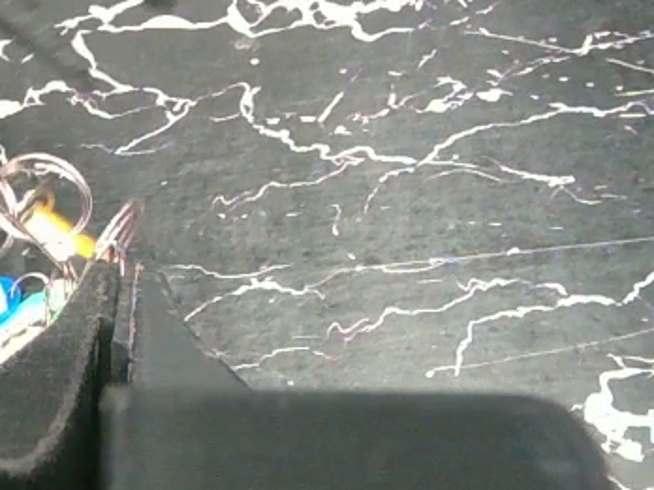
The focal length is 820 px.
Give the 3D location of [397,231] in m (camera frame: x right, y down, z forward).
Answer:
(0.026, -0.006, 0.338)

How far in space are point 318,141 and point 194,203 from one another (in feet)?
0.193

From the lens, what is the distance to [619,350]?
1.062 feet

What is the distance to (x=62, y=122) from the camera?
1.155ft

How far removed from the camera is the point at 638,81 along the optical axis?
362mm

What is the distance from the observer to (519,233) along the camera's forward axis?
1.110 ft

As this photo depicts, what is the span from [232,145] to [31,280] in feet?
0.338

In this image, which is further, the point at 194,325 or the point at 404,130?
the point at 404,130

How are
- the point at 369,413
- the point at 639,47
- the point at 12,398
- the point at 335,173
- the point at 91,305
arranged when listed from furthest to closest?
the point at 639,47 → the point at 335,173 → the point at 91,305 → the point at 12,398 → the point at 369,413

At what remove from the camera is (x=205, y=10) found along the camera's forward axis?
0.373 metres

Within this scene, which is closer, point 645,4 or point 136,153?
point 136,153

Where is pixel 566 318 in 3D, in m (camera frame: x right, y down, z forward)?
(0.086, 0.026, 0.327)

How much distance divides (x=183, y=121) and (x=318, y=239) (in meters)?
0.080

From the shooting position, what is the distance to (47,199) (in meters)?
0.338

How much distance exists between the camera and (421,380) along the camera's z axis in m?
0.318

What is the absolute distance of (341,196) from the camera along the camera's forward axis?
13.46 inches

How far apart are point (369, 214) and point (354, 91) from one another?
5.8cm
